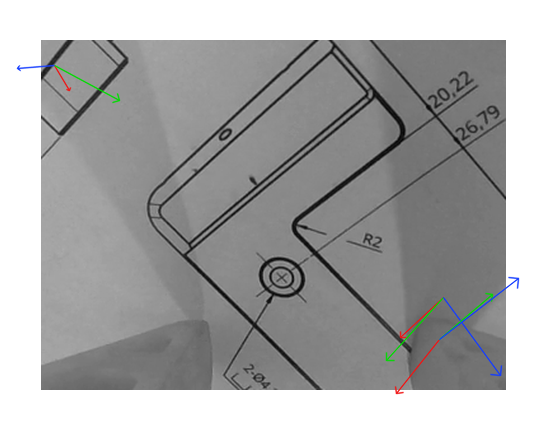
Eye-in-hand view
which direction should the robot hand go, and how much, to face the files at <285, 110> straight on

Left by 5 millimeters; up by 45 millimeters.

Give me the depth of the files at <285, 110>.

Roughly 78 millimeters.

